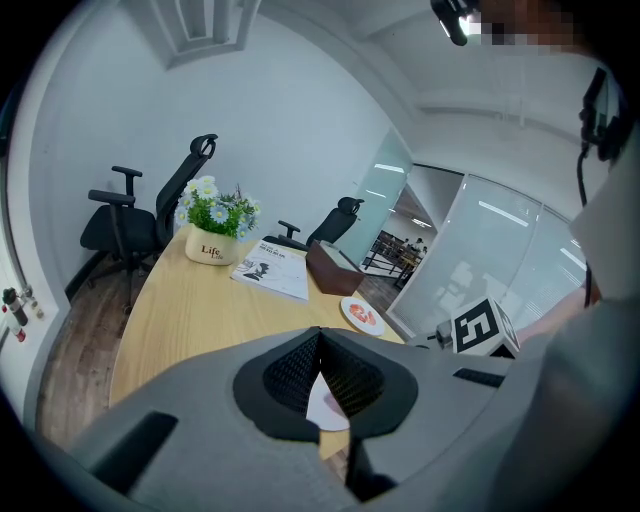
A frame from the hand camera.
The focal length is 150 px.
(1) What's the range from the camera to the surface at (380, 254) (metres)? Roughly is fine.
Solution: 3.8 m
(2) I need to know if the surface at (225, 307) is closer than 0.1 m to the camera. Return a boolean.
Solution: False
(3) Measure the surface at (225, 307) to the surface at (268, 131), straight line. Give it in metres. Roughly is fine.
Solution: 1.6 m
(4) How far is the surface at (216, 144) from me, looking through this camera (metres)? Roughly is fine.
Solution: 1.0 m
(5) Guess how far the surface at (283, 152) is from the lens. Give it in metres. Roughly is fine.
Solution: 1.3 m
